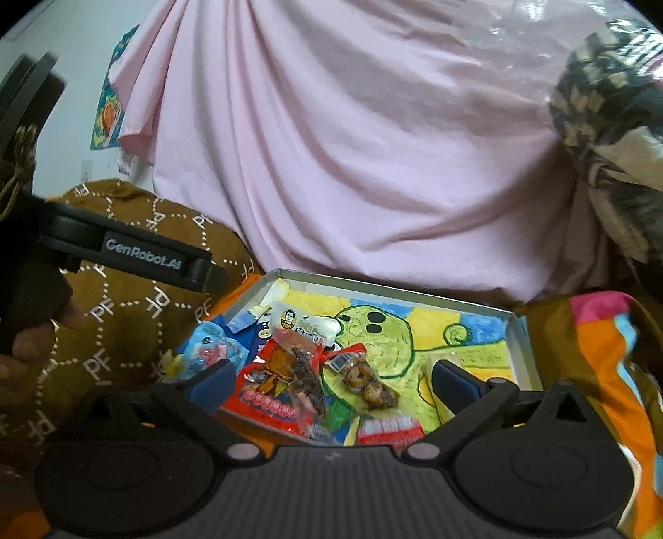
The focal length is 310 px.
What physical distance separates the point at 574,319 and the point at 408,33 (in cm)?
52.4

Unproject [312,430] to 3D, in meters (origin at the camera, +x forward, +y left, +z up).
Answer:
(0.238, 0.018, -0.118)

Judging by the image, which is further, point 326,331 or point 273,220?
point 273,220

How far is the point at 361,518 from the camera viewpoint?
3.9 cm

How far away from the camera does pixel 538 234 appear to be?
424 mm

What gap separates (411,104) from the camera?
0.414 meters

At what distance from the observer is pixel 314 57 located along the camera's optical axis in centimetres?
41.3

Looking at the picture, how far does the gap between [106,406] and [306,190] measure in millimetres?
432

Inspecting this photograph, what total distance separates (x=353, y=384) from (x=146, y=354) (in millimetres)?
219

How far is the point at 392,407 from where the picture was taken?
0.254 m

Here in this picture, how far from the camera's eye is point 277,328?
32.1 centimetres

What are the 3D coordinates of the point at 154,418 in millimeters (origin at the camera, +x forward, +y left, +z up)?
(72, 52, -38)

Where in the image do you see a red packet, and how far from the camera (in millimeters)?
(269, 398), 264 millimeters

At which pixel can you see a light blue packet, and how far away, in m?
[211,348], 0.292 m

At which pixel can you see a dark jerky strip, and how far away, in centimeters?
(306, 381), 27.6 centimeters

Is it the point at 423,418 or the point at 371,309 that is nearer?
the point at 423,418

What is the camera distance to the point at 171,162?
0.468 m

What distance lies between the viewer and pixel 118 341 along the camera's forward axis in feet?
0.873

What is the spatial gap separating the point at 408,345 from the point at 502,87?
451 mm

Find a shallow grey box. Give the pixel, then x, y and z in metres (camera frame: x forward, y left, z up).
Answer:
(519,332), at (0.335, -0.235, -0.055)

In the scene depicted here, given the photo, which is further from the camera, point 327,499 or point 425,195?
point 425,195
